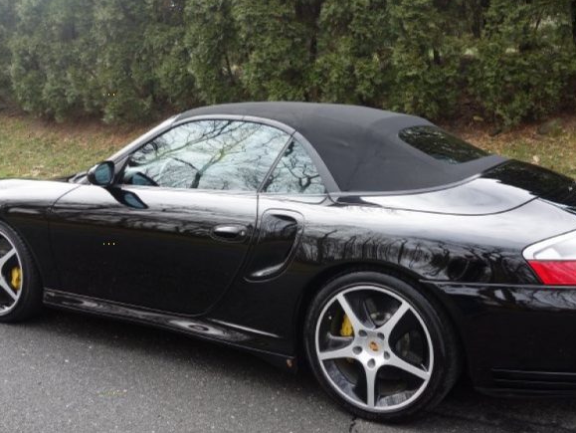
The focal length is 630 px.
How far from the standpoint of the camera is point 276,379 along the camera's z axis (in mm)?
3187

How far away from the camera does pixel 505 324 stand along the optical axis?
242cm

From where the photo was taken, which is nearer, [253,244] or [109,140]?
[253,244]

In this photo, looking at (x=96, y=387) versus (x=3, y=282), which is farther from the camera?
(x=3, y=282)

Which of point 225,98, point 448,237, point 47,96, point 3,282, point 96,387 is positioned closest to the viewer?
point 448,237

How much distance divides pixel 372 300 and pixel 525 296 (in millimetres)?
642

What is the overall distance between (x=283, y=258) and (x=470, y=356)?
2.96ft

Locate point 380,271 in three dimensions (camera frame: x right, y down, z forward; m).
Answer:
(0.39, 0.23, 2.65)

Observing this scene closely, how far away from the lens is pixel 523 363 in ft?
8.02

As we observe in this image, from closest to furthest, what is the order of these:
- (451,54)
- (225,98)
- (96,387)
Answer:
(96,387)
(451,54)
(225,98)

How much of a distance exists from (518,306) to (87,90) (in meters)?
8.85

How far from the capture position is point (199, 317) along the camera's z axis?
316 centimetres

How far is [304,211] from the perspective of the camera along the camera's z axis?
285cm

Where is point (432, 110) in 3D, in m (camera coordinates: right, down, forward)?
(1.68, -1.23, 7.25)

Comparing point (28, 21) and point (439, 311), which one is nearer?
point (439, 311)

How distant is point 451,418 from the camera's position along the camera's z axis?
2.78 meters

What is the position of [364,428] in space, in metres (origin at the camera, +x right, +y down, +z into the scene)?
(0.33, 0.91, 2.73)

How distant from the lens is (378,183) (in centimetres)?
283

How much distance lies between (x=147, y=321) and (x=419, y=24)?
512 centimetres

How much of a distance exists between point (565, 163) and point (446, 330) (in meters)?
4.66

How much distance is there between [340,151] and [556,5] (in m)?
4.85

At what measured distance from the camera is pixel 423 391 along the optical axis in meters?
2.62

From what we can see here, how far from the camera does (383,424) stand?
9.03ft
